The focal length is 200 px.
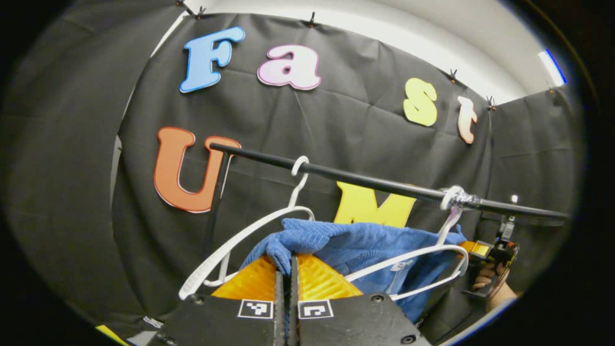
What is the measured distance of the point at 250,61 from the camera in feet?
1.77

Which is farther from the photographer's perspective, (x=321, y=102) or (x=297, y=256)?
(x=321, y=102)

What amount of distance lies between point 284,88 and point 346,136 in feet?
0.87

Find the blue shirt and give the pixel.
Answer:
(362, 245)

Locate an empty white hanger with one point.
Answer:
(226, 248)

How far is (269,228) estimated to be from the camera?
55.9cm

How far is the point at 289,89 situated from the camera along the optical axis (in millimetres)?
562

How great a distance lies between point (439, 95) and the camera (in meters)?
0.66

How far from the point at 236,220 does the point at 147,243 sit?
1.338 feet

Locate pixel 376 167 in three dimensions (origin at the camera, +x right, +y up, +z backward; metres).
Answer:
(0.227, 0.017, -0.607)

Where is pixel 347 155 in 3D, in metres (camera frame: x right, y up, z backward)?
(0.124, 0.060, -0.595)

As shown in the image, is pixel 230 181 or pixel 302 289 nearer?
pixel 302 289

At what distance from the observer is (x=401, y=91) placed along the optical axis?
62.5cm

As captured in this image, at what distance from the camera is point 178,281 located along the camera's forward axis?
1.751ft

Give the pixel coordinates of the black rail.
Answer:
(374, 183)

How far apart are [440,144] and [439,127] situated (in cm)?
8.6

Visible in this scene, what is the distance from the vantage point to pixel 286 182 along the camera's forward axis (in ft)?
1.84

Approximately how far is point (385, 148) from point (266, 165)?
0.39m

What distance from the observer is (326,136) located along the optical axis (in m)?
0.59

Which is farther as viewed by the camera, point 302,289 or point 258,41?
point 258,41
